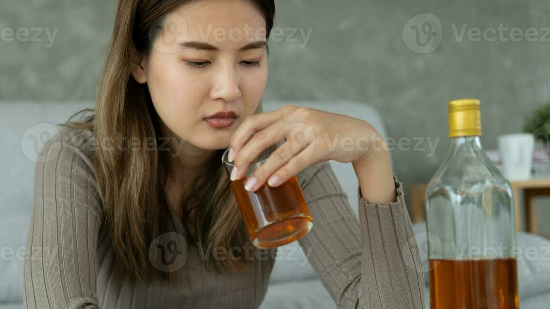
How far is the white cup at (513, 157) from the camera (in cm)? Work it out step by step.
Edges: (516, 133), (516, 181)
Actual span ≈ 18.8 cm
Apparent span = 181 - 133 = 48 px
Focal length ≈ 660 px
Distance = focal length · actual span / apparent span = 660 · 18.8 / 48 = 258.5 cm
